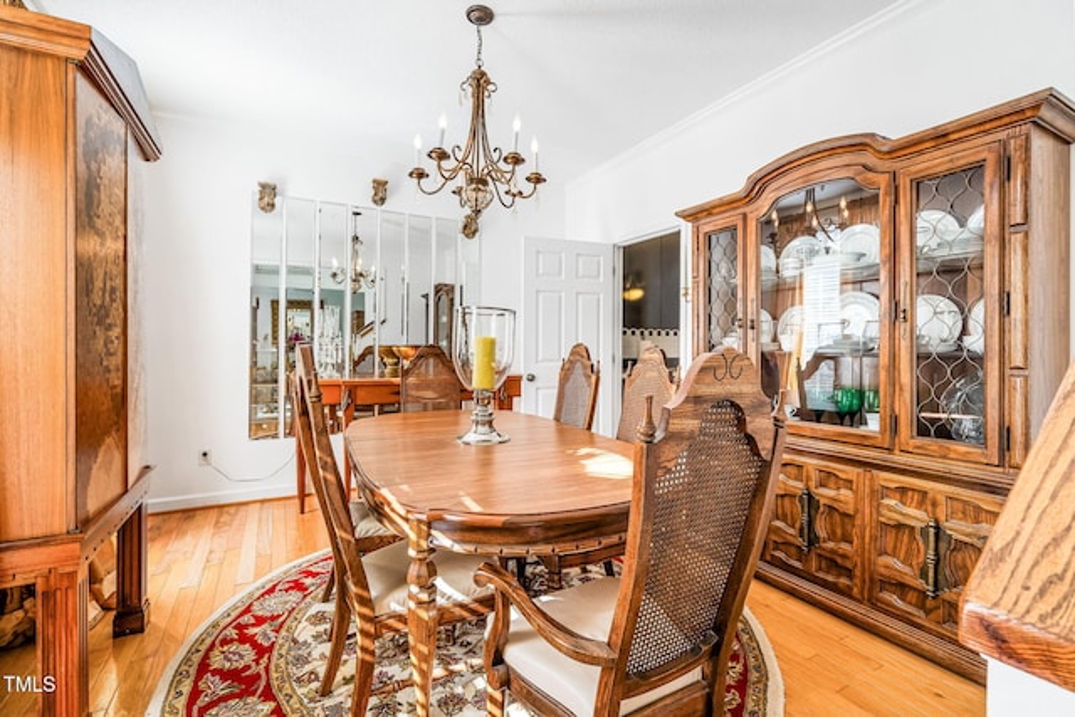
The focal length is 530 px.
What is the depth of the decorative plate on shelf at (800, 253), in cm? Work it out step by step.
Edge pixels: (778, 264), (819, 239)
Physical span: about 22.5 cm
Apparent span = sqrt((819 - 778)^2 + (264 - 239)^2) = 48 px
Distance = focal length * physical span / apparent span = 530 * 22.5 / 48 = 248.4 cm
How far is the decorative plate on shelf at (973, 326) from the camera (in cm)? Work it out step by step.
Edge pixels: (980, 298), (980, 355)
Physical span: about 19.9 cm
Apparent span = 355 - 298 = 57 px
Distance = focal length * physical span / apparent span = 530 * 19.9 / 57 = 185.0 cm
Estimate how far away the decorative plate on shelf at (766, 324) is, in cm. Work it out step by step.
Edge pixels: (765, 309), (766, 344)
Physical span: about 17.2 cm
Apparent span = sqrt((766 - 765)^2 + (344 - 309)^2) = 35 px
Distance = focal length * physical span / apparent span = 530 * 17.2 / 35 = 260.5 cm
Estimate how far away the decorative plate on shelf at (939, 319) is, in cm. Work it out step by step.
Edge pixels: (938, 294), (938, 351)
Physical span: about 21.2 cm
Apparent span = 351 - 294 = 57 px
Distance = focal length * physical span / apparent span = 530 * 21.2 / 57 = 197.1 cm
